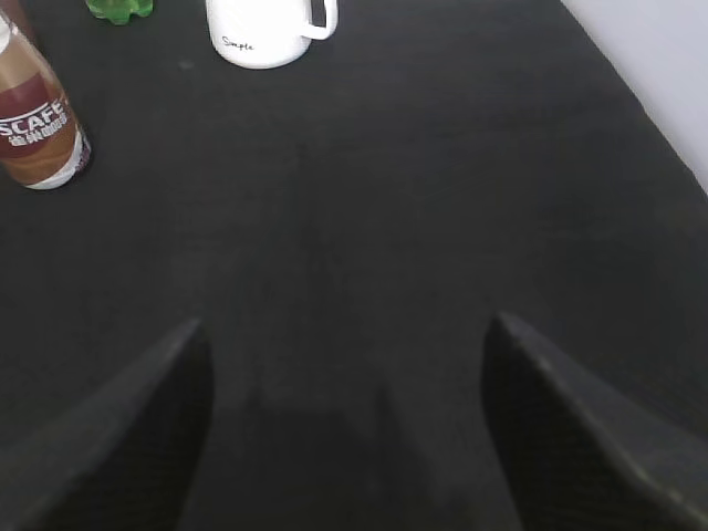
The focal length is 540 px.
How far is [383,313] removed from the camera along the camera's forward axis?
0.286 m

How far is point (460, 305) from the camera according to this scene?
28.8 centimetres

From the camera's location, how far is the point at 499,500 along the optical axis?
23.4 cm

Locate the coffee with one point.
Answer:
(35, 127)

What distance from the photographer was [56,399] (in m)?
0.261

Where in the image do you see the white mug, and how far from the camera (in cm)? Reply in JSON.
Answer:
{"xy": [266, 28], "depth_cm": 37.9}

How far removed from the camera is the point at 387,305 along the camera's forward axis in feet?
0.947
